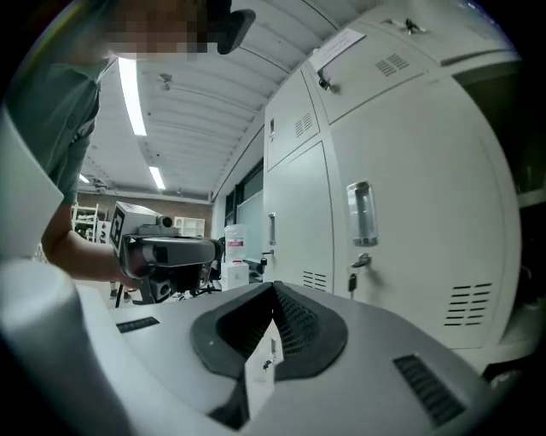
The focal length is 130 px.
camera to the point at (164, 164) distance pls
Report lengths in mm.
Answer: 2289
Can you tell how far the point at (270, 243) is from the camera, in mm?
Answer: 424
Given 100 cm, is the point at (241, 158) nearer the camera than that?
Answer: nope
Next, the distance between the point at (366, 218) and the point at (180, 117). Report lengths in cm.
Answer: 238.8
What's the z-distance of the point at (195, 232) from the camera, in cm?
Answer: 384.1
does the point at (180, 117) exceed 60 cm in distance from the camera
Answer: yep
